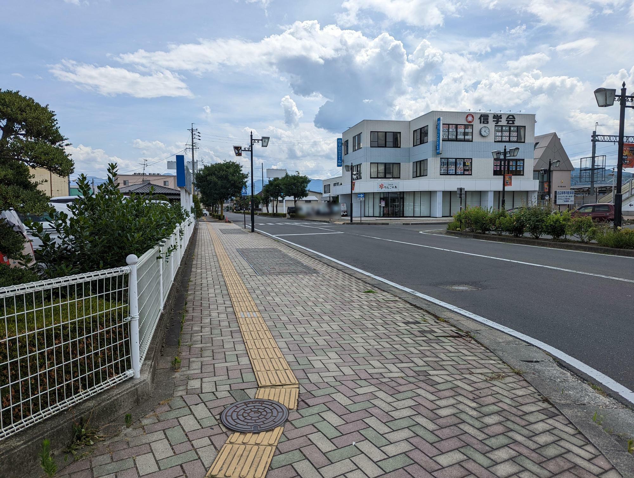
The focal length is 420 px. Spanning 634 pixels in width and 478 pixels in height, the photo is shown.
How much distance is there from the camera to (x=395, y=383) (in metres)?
3.85

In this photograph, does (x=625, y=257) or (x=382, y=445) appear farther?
(x=625, y=257)

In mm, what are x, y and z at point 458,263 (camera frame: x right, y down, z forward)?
(3891, 668, 11672)

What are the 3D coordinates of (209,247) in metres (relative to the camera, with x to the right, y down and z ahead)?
(-4.15, 0.31, 16.38)

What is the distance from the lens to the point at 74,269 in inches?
168

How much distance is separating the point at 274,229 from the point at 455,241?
537 inches

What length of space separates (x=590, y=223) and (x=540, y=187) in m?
58.3

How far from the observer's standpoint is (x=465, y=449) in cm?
283

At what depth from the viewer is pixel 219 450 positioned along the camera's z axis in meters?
2.80

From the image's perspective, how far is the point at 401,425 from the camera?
3109mm

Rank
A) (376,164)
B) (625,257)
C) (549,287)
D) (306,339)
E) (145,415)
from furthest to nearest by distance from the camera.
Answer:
(376,164) > (625,257) > (549,287) > (306,339) > (145,415)

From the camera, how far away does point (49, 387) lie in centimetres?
285

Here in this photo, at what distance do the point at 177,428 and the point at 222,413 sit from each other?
0.35 m

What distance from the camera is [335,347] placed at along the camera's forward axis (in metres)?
4.77

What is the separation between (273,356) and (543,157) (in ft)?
256

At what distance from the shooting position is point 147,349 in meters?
4.05

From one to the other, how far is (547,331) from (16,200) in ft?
20.1

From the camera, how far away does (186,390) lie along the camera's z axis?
12.0 feet

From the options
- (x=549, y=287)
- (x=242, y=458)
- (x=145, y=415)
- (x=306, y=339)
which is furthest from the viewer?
(x=549, y=287)

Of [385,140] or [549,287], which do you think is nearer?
[549,287]

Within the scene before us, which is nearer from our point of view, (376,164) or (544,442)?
(544,442)

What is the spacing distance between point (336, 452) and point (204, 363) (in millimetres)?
1953

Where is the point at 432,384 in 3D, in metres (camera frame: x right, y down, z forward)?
(1.05, 1.32, 3.84)
